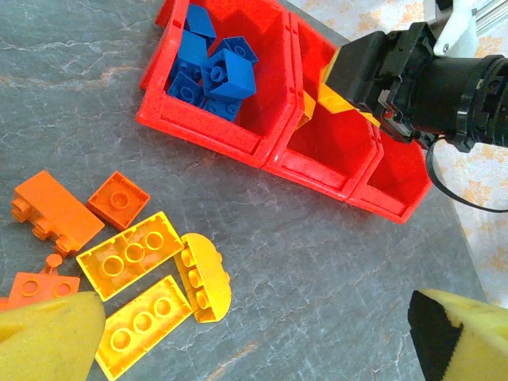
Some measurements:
With axes x right, y down, z forward, give the vector in centimetres that goes from the camera to the orange square tile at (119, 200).
=> (-9.5, 0.7, 22.6)
